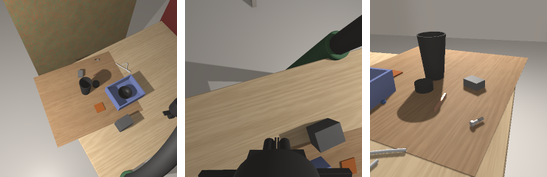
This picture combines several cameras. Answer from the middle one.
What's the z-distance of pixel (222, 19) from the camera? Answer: The camera is 47.9 inches from pixel (222, 19).
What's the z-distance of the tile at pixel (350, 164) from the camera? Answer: The camera is 14.6 inches from the tile at pixel (350, 164).
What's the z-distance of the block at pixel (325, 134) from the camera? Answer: The camera is 12.1 inches from the block at pixel (325, 134).
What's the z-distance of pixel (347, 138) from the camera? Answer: The camera is 14.8 inches from pixel (347, 138).
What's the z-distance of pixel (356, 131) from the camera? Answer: The camera is 15.0 inches from pixel (356, 131).
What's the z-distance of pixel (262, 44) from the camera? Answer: The camera is 49.5 inches from pixel (262, 44).
